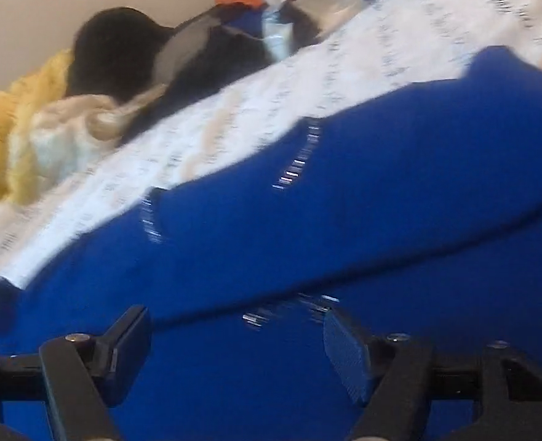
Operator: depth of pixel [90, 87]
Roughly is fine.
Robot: 917 mm, roughly.
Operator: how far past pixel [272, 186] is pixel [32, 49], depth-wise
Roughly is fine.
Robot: Looks like 1505 mm.
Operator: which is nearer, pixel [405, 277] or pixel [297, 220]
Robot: Should be pixel [405, 277].
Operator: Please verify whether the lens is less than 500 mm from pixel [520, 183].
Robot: yes
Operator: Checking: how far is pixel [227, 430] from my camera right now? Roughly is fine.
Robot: The camera is 183 mm from pixel [227, 430].
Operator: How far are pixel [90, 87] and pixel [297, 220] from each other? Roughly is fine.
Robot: About 805 mm, straight-line.
